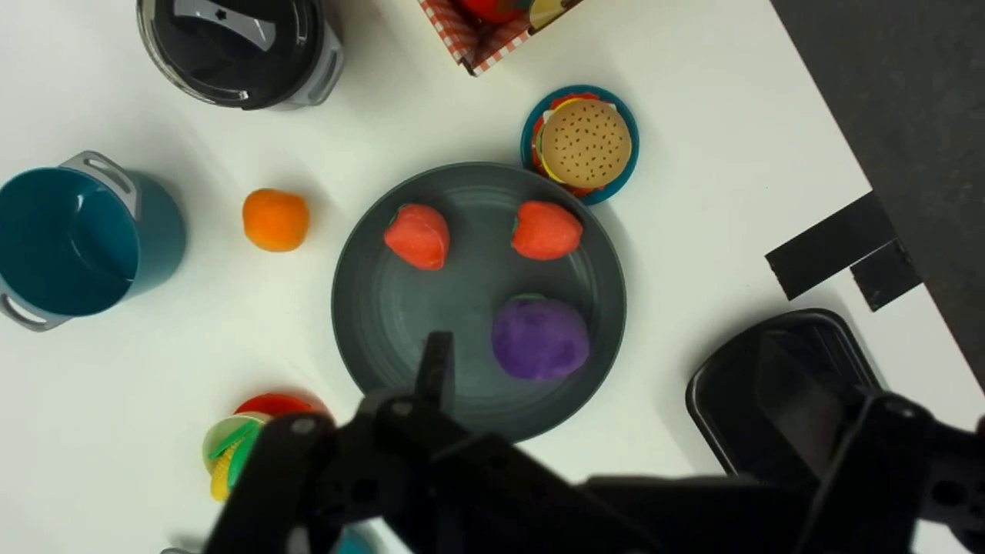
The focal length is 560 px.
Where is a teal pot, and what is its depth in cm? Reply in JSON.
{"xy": [69, 238], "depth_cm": 47.9}
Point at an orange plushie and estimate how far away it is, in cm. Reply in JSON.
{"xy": [275, 220], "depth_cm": 45.2}
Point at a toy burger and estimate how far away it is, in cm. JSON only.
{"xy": [585, 144], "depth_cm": 42.6}
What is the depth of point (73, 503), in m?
0.56
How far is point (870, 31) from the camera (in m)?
1.20
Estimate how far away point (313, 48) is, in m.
0.39
